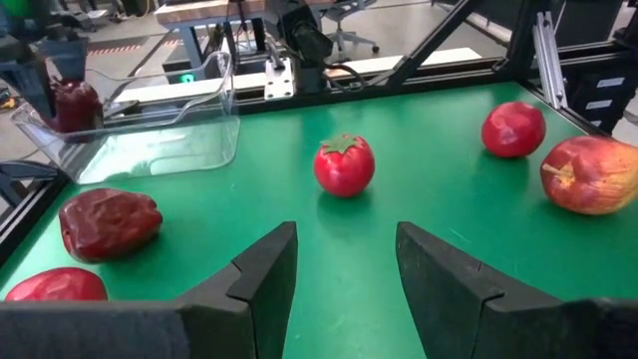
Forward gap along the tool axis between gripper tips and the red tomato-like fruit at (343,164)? ~0.225 m.
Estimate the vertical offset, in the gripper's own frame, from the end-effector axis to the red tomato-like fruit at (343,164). Down by 0.041 m.
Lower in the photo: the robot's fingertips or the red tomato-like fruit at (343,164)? The robot's fingertips.
